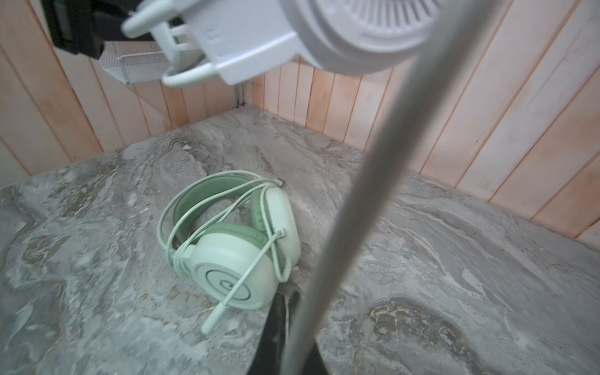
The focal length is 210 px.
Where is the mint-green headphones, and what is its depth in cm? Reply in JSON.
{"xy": [219, 254], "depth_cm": 19.8}
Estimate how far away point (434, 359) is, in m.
0.227
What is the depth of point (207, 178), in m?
0.345
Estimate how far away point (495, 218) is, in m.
0.394
